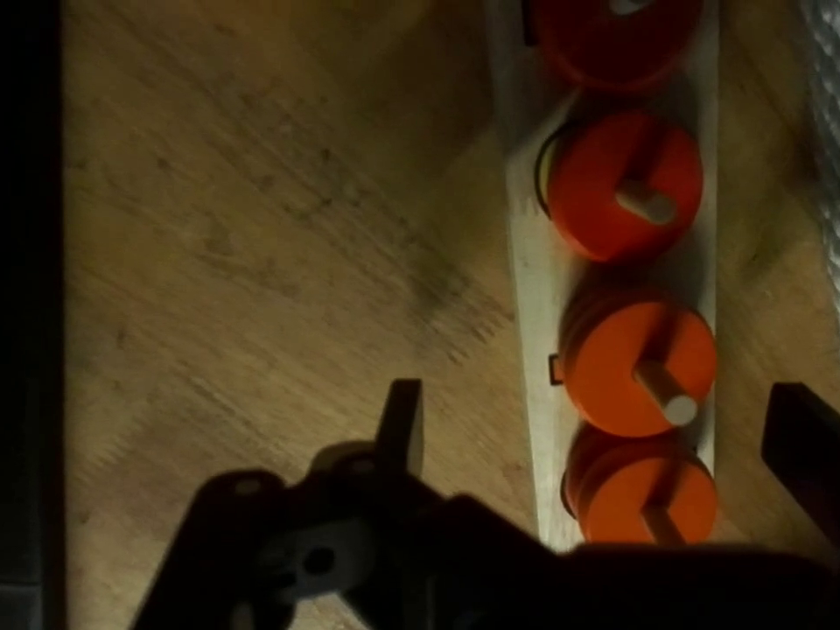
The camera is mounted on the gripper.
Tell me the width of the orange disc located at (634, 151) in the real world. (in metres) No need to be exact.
0.04 m
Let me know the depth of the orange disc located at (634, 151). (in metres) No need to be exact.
0.14 m
